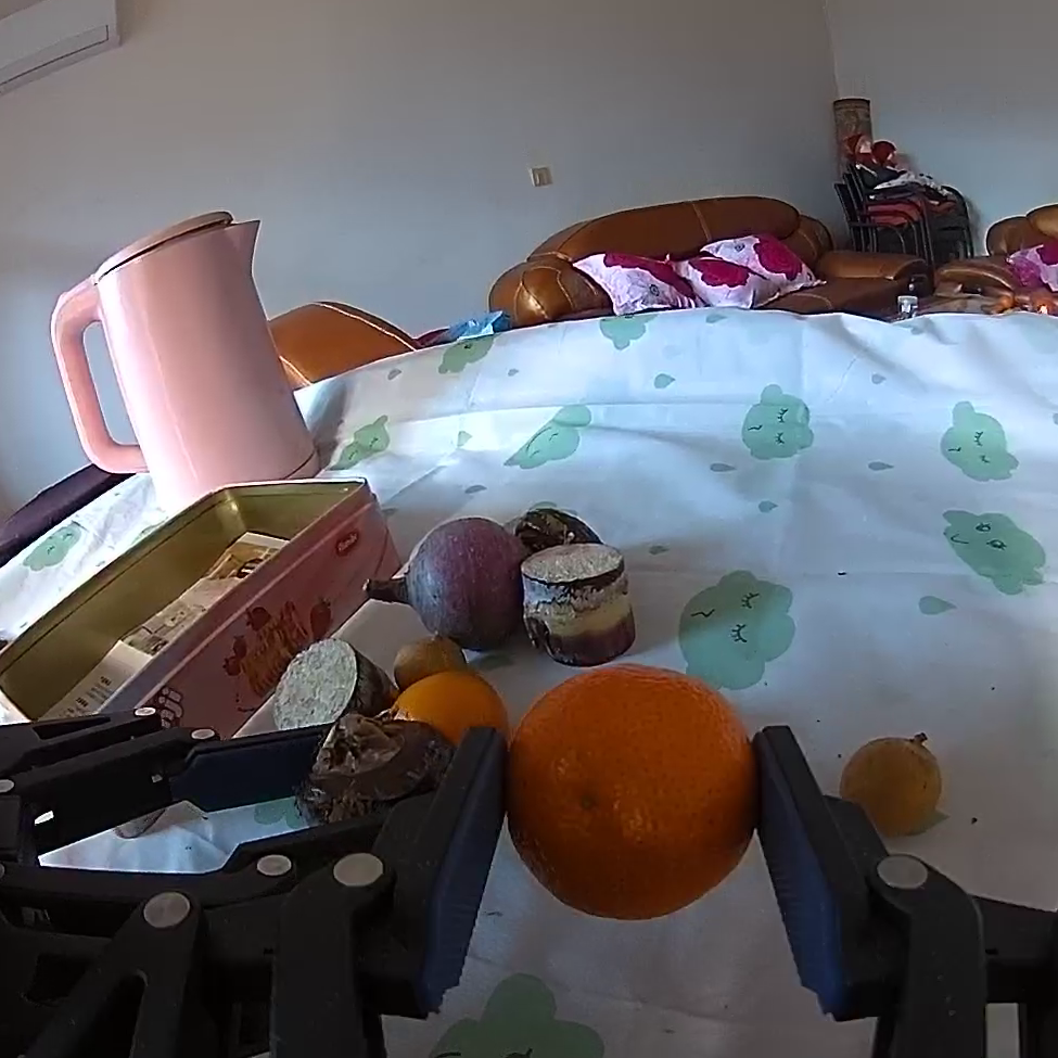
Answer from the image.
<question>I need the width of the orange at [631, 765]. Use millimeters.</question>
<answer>Roughly 42 mm</answer>
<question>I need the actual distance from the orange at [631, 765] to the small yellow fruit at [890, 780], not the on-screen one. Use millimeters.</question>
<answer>Roughly 83 mm</answer>
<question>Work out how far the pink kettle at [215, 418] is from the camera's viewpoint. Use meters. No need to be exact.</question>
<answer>Roughly 0.41 m</answer>
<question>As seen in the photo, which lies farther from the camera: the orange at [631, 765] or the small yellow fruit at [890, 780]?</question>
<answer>The small yellow fruit</answer>
